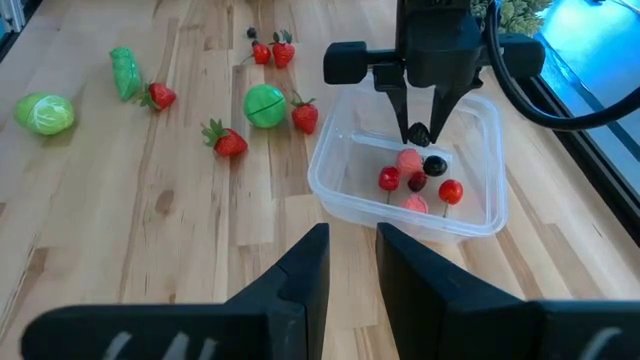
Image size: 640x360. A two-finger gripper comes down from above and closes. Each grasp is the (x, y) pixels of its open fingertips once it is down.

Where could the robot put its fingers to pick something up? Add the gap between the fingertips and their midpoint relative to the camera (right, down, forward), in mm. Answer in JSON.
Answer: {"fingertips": [[151, 121], [171, 83]], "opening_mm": 69, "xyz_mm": [-203, -100, 403]}

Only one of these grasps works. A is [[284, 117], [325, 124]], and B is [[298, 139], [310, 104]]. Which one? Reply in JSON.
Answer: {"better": "B", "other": "blocked"}

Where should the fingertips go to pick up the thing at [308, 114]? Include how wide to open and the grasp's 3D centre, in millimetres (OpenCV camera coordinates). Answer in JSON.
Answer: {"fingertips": [[293, 143], [314, 101]], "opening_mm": 74, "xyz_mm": [-25, -74, 395]}

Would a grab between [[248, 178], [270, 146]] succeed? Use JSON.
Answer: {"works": false, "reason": "misses"}

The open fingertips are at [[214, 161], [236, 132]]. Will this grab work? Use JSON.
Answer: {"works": true}

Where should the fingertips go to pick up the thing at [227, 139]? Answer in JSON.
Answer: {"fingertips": [[211, 162], [241, 132]]}

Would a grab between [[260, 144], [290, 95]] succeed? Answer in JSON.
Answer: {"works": true}

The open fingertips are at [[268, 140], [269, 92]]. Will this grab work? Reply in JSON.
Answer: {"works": true}

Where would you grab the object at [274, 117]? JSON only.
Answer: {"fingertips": [[236, 119], [294, 112]]}

